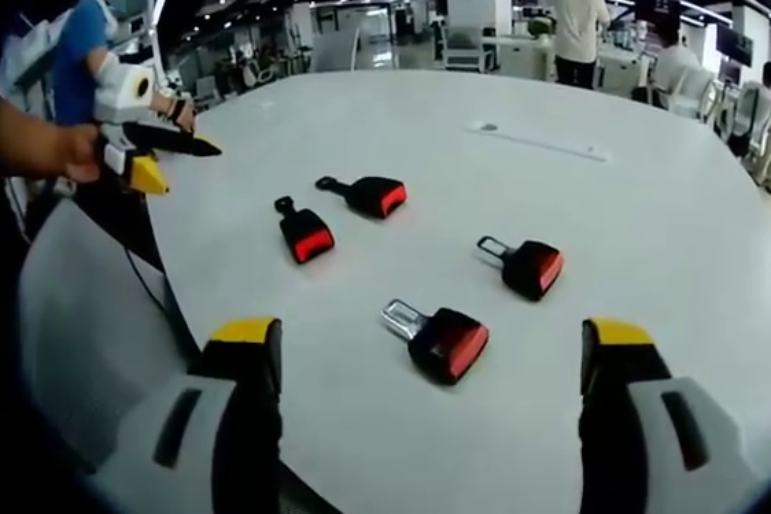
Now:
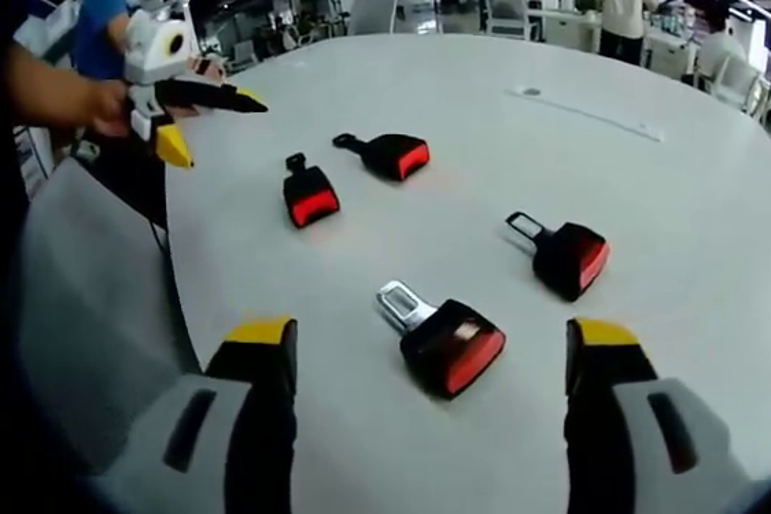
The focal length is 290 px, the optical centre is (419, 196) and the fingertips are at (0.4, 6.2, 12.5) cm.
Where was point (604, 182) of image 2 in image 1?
[557, 205]
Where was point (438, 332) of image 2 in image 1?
[437, 333]
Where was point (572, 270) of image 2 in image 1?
[534, 277]
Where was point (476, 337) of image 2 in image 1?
[468, 335]
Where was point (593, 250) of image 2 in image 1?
[549, 260]
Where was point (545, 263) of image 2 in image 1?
[511, 274]
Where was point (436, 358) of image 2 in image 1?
[438, 352]
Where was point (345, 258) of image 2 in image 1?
[345, 286]
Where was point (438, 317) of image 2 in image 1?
[435, 322]
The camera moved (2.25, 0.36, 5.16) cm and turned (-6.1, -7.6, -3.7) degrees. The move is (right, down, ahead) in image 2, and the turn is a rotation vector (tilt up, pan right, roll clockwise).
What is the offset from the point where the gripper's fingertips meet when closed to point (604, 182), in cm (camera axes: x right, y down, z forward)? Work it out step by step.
Same point in image 1: (557, 205)
Lens distortion: too large to triangulate
Depth ~ 27.3 cm
Right of the camera ~ 20.4 cm
Down from the camera ~ -1.5 cm
From the fingertips = (right, down, depth) - fingertips = (20.4, -1.5, 27.3) - (0.4, 6.2, 12.5) = (20.0, -7.7, 14.8) cm
Would the fingertips close on that exact spot? no
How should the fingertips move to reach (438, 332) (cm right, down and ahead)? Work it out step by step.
Same point in image 1: (437, 333)
Lens distortion: too large to triangulate
Depth ~ 15.1 cm
Right of the camera ~ 1.1 cm
Down from the camera ~ 7.7 cm
From the fingertips = (right, down, depth) - fingertips = (1.1, 7.7, 15.1) - (0.4, 6.2, 12.5) = (0.7, 1.5, 2.6) cm
Would the fingertips close on that exact spot? no
